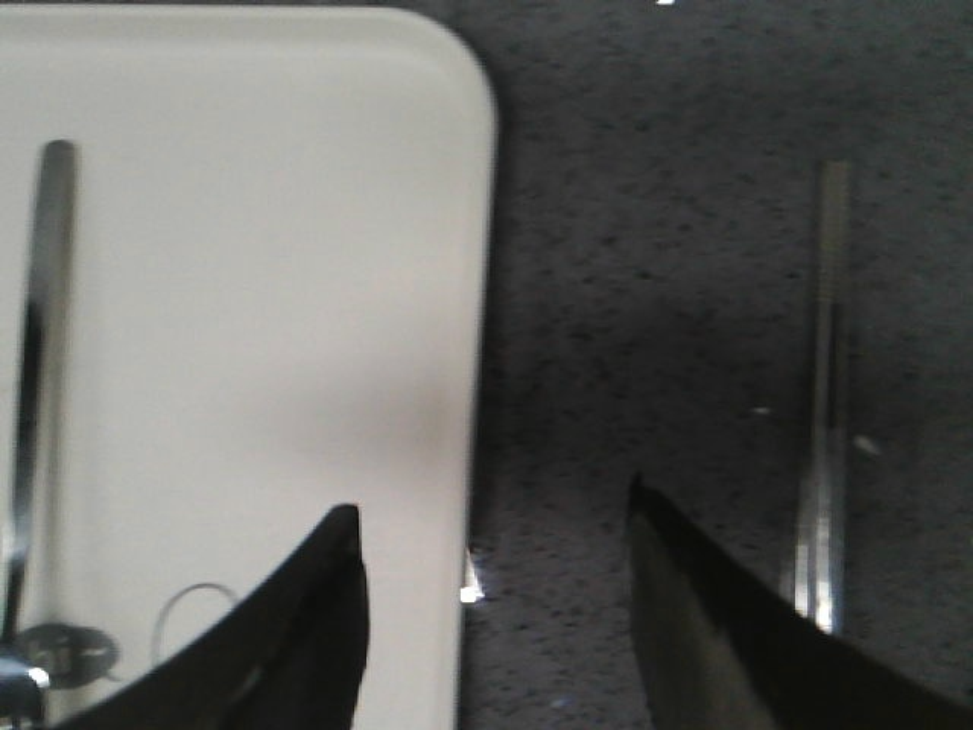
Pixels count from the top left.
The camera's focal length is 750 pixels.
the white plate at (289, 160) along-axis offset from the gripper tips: 12.3 centimetres.
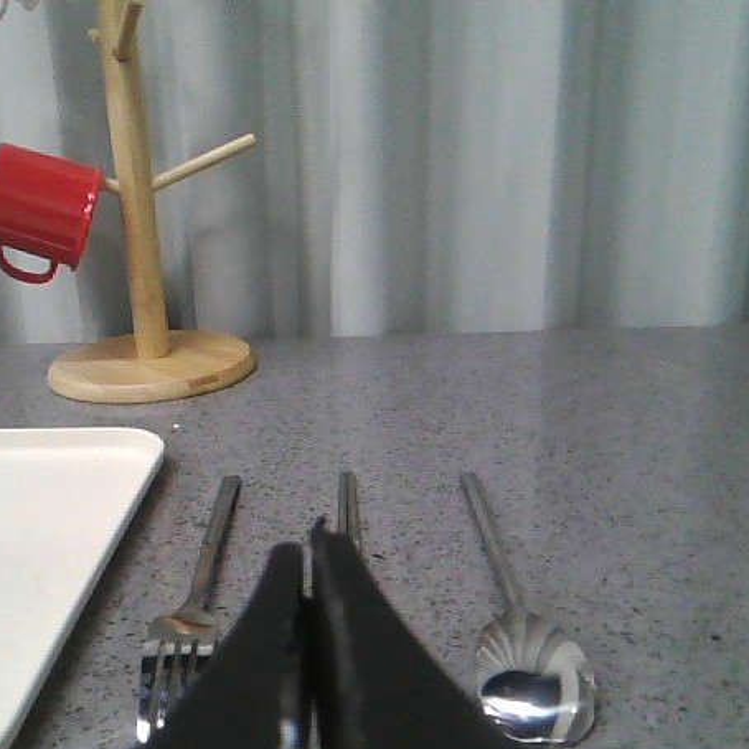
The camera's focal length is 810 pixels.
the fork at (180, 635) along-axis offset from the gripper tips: 12.1 centimetres.
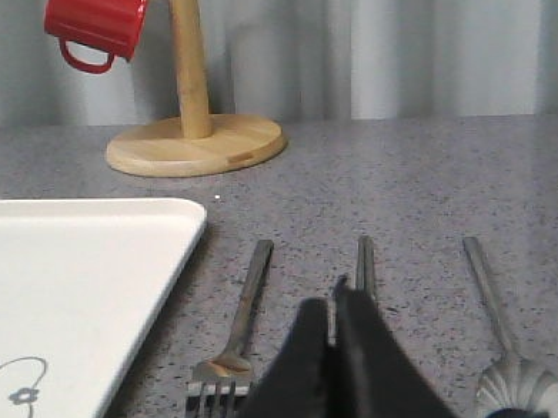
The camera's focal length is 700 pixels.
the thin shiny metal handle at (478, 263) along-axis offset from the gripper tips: 23.8 centimetres.
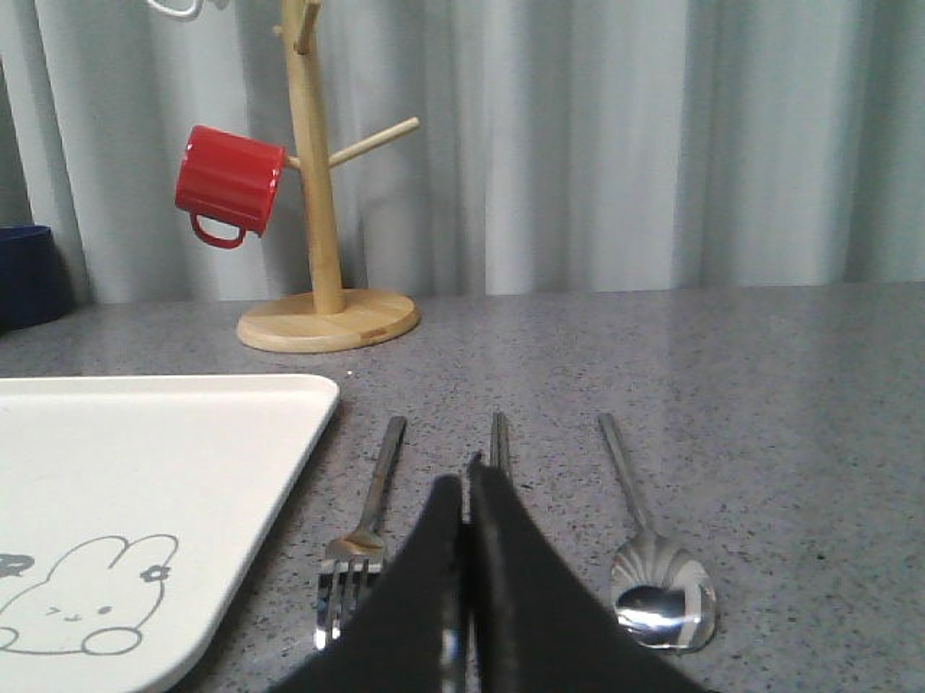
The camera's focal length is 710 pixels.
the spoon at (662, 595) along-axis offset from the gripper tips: 10.9 centimetres.
